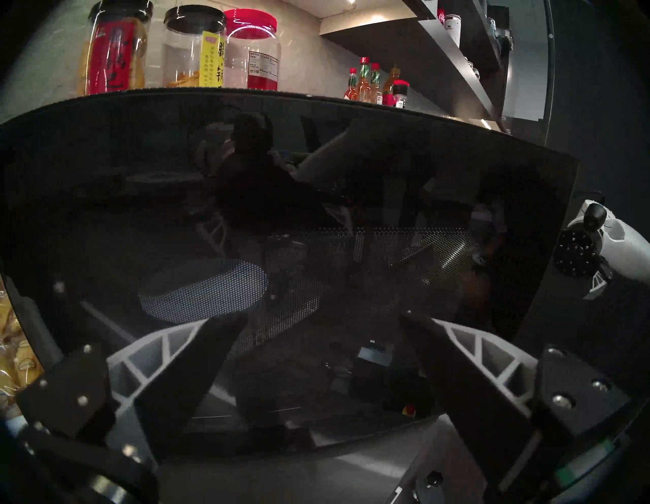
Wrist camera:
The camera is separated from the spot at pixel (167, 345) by 7 centimeters.
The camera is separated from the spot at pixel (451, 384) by 7 centimeters.
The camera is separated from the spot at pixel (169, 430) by 6 centimeters.
